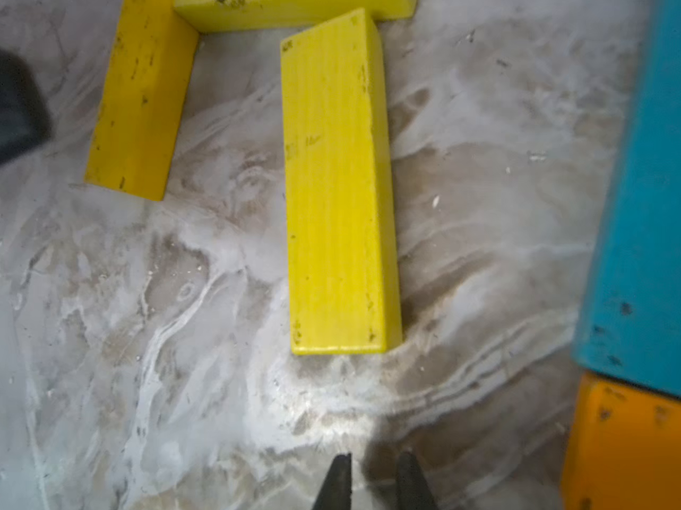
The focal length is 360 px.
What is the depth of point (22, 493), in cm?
16.5
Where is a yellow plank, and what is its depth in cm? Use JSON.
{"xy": [157, 40], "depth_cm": 13.1}
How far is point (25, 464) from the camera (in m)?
0.17
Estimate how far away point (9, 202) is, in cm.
18.8
